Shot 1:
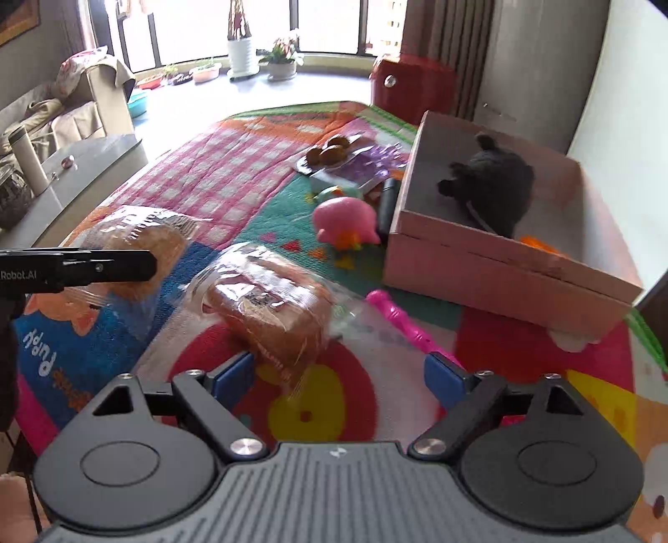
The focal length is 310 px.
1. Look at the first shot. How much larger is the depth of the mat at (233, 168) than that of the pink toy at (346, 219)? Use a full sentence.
Along the viewing axis, the mat at (233, 168) lies beyond the pink toy at (346, 219) by 10.3 cm.
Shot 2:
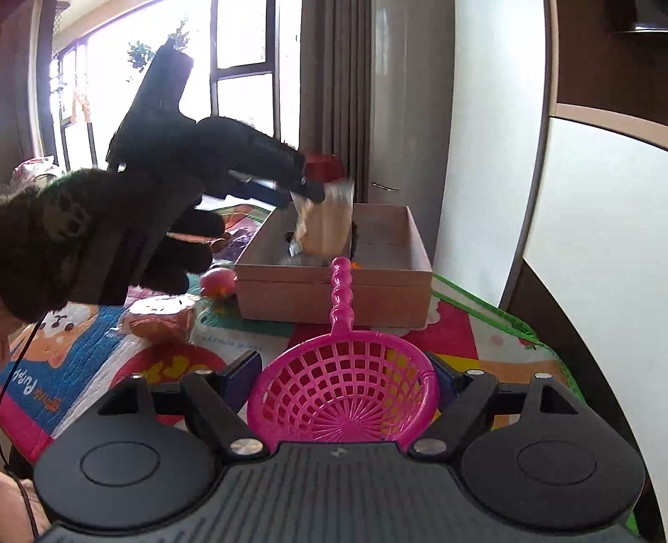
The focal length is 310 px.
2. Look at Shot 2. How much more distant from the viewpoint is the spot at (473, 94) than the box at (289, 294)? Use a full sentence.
Taking the box at (289, 294) as the reference, the spot at (473, 94) is farther away by 20.0 cm.
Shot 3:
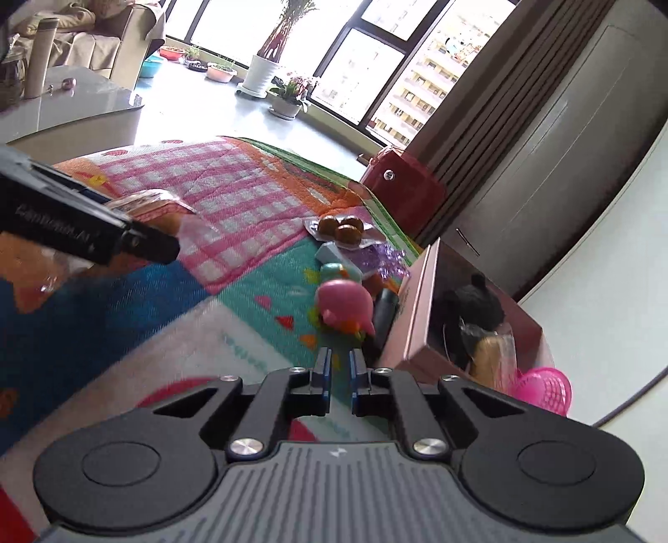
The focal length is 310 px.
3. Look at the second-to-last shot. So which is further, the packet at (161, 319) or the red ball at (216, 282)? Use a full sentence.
Between the packet at (161, 319) and the red ball at (216, 282), the more distant from the lens is the red ball.
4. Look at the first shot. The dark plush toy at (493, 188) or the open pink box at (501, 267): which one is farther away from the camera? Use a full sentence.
Comparing how far the dark plush toy at (493, 188) and the open pink box at (501, 267) are from the camera, the farther is the dark plush toy.
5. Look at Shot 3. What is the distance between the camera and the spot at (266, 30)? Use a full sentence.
The z-distance from the camera to the spot at (266, 30) is 239.0 cm.
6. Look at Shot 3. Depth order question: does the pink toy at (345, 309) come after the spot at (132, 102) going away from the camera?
No.
